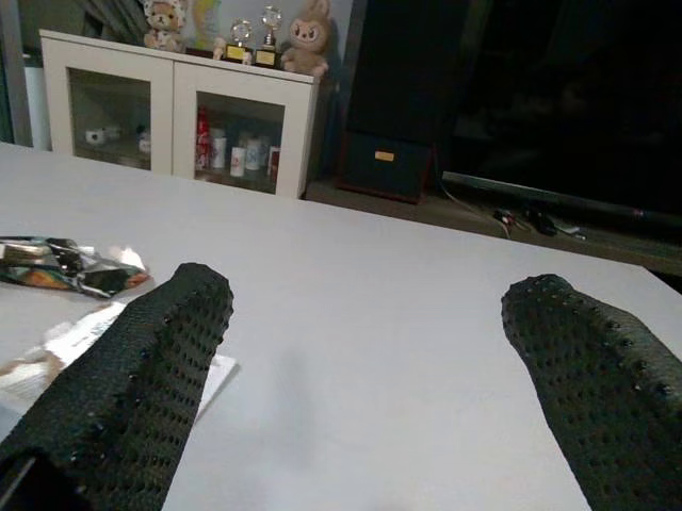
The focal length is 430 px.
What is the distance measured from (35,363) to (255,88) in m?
0.980

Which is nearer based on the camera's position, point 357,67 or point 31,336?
point 31,336

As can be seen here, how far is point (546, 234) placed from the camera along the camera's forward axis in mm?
1141

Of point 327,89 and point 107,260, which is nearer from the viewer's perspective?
point 107,260

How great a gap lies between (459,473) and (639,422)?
19.9cm

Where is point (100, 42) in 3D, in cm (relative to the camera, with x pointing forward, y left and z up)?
(109.4, 61.4, 53.5)

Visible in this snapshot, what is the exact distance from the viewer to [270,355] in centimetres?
30.9

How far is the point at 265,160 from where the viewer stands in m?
1.216

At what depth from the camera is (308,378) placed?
29.2 cm

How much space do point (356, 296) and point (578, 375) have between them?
1.112 feet

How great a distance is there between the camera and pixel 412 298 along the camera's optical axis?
1.411 ft

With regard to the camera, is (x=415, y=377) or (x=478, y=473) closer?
(x=478, y=473)

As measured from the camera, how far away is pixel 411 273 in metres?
0.490

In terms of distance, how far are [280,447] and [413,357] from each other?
136 mm

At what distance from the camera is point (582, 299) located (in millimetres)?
83

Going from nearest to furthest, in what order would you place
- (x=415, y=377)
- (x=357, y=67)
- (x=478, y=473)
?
(x=478, y=473), (x=415, y=377), (x=357, y=67)

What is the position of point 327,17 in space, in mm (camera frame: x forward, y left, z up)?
(1299, 45, 708)

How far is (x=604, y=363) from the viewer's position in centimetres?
7.2

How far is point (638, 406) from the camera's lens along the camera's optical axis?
2.54 inches

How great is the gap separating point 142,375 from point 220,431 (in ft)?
0.642

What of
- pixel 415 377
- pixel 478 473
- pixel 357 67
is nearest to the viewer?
pixel 478 473

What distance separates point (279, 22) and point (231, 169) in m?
0.488

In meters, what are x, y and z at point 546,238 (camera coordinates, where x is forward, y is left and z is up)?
(1.128, -0.531, 0.035)
